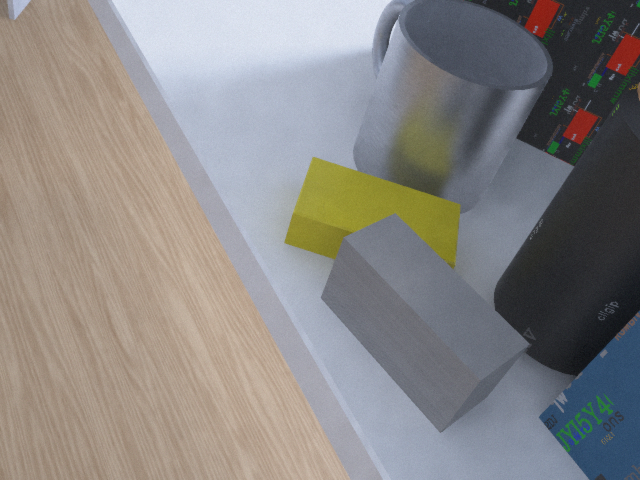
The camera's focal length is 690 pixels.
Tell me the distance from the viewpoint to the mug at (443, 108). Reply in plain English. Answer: The camera is separated from the mug at (443, 108) by 0.329 m.
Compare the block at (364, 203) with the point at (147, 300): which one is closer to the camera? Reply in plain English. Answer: Of the block at (364, 203) and the point at (147, 300), nearest the camera position is the block at (364, 203).
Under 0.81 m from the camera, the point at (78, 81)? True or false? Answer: false
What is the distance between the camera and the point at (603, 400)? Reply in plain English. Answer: In this image, the depth of the point at (603, 400) is roughly 0.270 m.
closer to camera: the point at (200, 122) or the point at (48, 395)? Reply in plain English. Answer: Between the point at (200, 122) and the point at (48, 395), the one more in the foreground is the point at (200, 122).
